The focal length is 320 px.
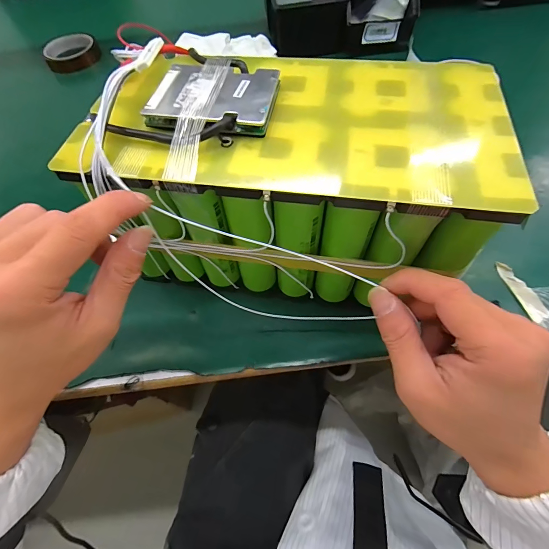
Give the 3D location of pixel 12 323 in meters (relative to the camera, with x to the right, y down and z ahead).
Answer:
(-0.118, 0.022, 0.143)

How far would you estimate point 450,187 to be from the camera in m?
0.17

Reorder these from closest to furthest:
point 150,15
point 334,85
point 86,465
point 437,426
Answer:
point 437,426, point 334,85, point 86,465, point 150,15

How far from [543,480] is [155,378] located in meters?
0.27

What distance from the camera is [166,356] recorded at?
283 mm

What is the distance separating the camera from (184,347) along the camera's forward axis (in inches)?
11.23

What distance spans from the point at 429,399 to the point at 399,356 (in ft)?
0.09

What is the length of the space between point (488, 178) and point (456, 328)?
3.26 inches

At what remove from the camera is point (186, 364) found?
0.28 metres

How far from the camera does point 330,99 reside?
0.22 m

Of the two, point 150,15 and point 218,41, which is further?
point 150,15

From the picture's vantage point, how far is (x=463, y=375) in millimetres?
175

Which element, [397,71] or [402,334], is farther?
[397,71]

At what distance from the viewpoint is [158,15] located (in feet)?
3.57

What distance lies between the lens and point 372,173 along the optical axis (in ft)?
0.59

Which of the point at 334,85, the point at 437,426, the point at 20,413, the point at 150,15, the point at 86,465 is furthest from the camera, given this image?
the point at 150,15

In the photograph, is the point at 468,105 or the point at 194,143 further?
the point at 468,105

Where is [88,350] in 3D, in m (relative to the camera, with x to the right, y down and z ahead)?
(-0.103, 0.042, 0.178)

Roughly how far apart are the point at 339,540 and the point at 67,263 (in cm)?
35.7

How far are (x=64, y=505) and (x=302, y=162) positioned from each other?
3.752ft

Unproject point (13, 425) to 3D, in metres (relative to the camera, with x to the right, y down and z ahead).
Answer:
(-0.136, 0.078, 0.166)

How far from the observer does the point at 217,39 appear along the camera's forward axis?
49.0 centimetres

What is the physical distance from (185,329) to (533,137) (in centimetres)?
48.0
